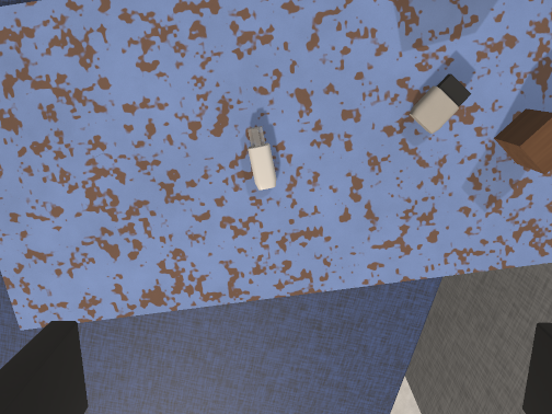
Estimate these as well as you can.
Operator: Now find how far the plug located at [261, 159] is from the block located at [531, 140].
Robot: approx 20.7 cm
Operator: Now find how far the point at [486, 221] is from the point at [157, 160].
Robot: approx 29.3 cm
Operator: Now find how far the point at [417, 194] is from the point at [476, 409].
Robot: approx 65.7 cm
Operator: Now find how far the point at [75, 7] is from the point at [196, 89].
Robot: approx 11.0 cm
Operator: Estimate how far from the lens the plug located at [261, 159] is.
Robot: The depth is 37.9 cm.
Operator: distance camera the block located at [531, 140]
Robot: 34.6 cm from the camera.
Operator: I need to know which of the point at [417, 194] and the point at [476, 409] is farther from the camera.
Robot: I think the point at [476, 409].
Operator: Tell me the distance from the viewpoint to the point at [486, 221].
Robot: Approximately 40.9 cm.
